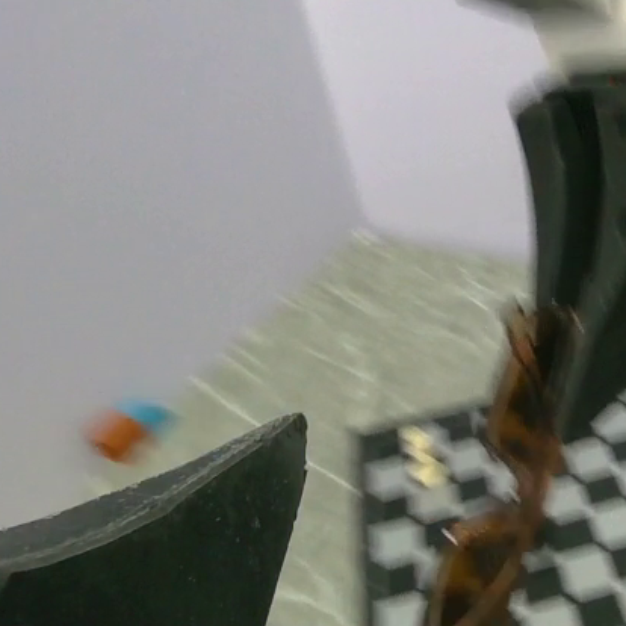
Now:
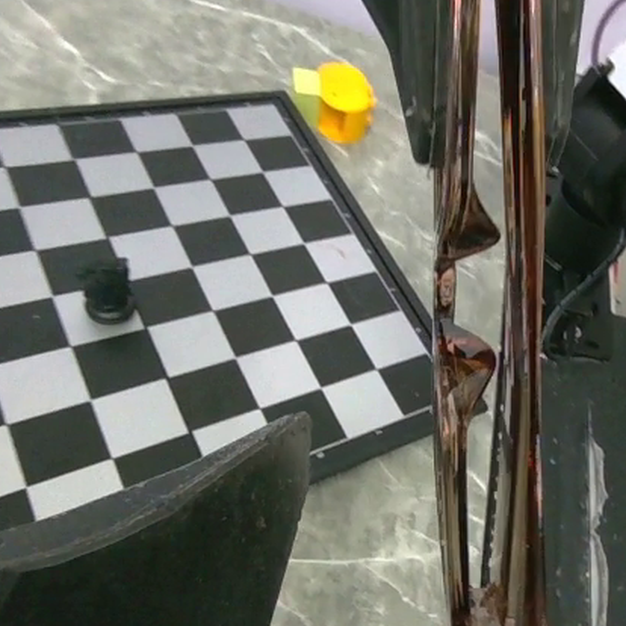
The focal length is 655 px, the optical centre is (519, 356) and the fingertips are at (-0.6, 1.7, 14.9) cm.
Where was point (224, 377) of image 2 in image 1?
[614, 606]
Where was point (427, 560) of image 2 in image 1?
out of view
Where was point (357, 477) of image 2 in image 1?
out of view
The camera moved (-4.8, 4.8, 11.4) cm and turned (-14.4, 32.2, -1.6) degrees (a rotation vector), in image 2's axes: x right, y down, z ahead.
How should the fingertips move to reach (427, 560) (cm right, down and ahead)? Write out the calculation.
In image 1: out of view, so can't triangulate
Depth by eye ≈ 35.9 cm
Right of the camera = (x - centre x) * depth / focal length = (427 - 519) * 35.9 / 655 = -5.0 cm
Down from the camera = (y - centre y) * depth / focal length = (560 - 356) * 35.9 / 655 = 11.2 cm
From the fingertips = (right, down, depth) - fingertips = (-5.0, 11.2, 35.9) - (-0.6, 1.7, 14.9) = (-4.4, 9.5, 21.0) cm
Is that point where the fingertips would close? no
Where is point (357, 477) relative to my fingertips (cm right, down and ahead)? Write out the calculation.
In image 1: out of view, so can't triangulate
Depth by eye ≈ 37.3 cm
Right of the camera = (x - centre x) * depth / focal length = (357 - 519) * 37.3 / 655 = -9.2 cm
Down from the camera = (y - centre y) * depth / focal length = (477 - 356) * 37.3 / 655 = 6.9 cm
From the fingertips = (right, down, depth) - fingertips = (-9.2, 6.9, 37.3) - (-0.6, 1.7, 14.9) = (-8.6, 5.2, 22.4) cm
Is that point where the fingertips would close? no
